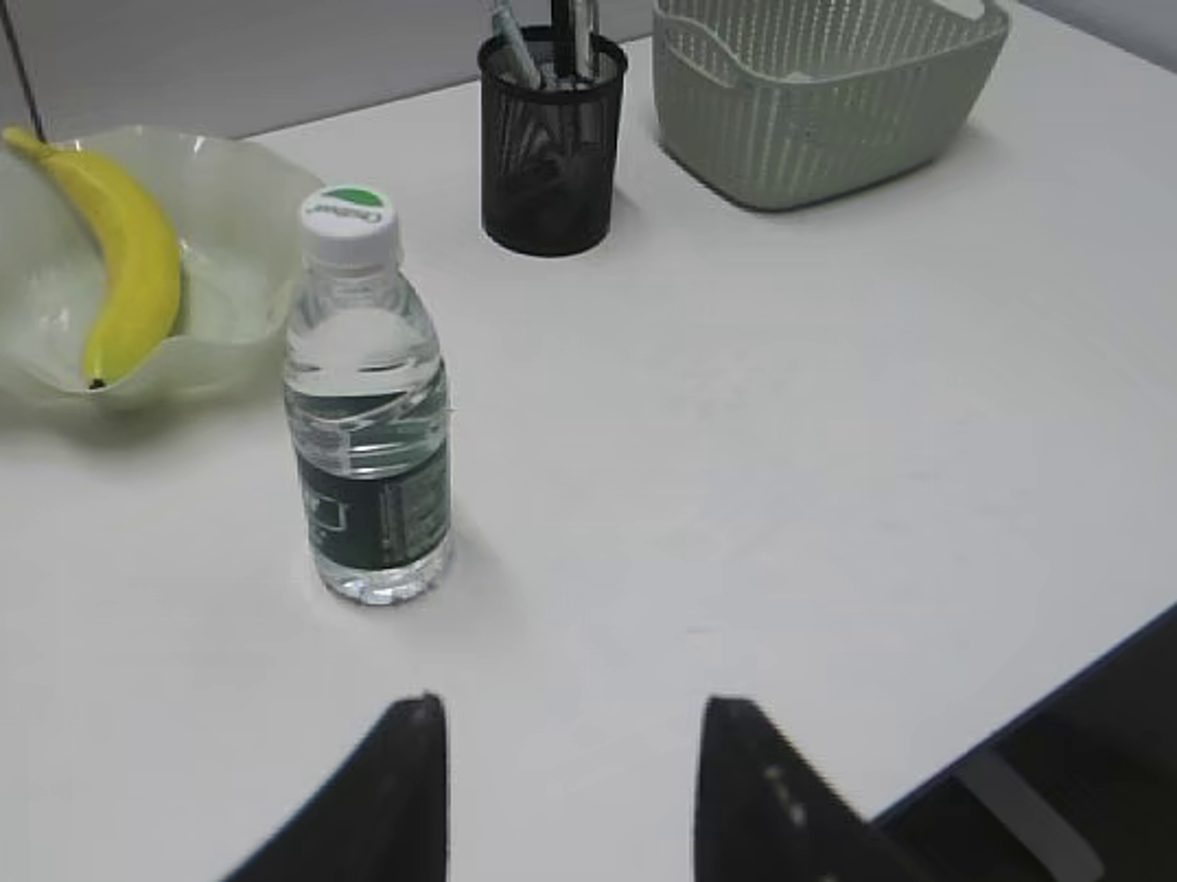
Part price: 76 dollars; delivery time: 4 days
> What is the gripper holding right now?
Nothing
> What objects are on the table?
A banana, a pale bowl, a water bottle, a black mesh pen holder with pens, and a grey-green basket
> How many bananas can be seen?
There is one banana.
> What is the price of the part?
76 dollars
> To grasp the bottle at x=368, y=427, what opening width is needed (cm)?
5.7cm
